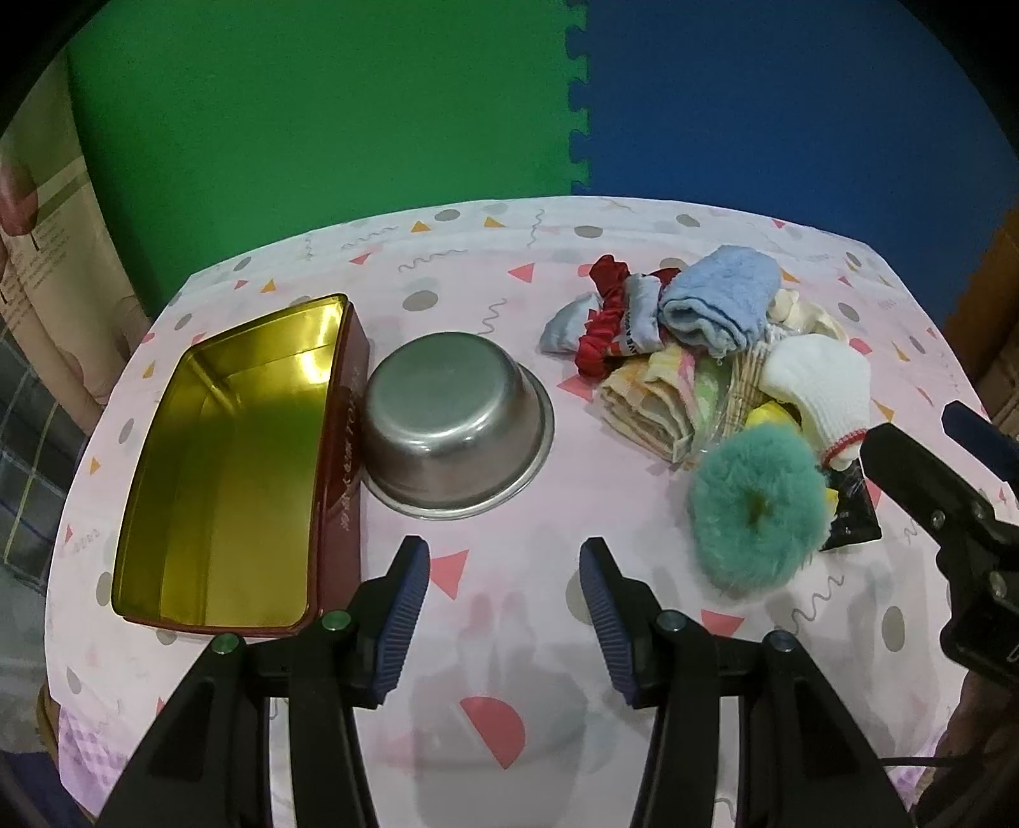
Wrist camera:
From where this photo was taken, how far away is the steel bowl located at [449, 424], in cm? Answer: Approximately 19.9 cm.
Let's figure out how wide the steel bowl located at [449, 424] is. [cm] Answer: Around 11.4 cm, I'd say.
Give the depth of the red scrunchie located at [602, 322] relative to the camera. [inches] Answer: I'd estimate 9.9 in.
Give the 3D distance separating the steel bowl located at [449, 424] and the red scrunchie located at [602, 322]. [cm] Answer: Around 12.9 cm, point to point.
